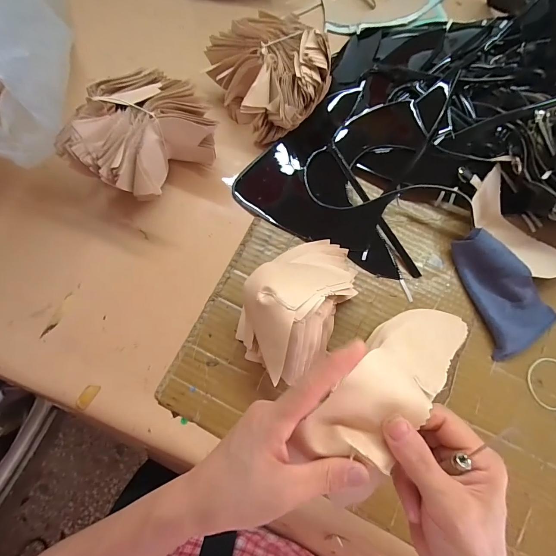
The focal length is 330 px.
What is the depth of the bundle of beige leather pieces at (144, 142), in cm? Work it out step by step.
Endpoints: (56, 143), (214, 142)
Real span ≈ 18.8 cm
Span in pixels = √((214 − 56)² + (143 − 142)²) = 158 px
Distance from the camera = focal length × real span / span in pixels = 330 × 18.8 / 158 = 39.3 cm
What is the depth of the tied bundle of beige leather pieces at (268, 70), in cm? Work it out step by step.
Endpoints: (265, 11), (265, 145)
Real span ≈ 17.1 cm
Span in pixels = 145 − 11 = 134 px
Distance from the camera = focal length × real span / span in pixels = 330 × 17.1 / 134 = 42.1 cm
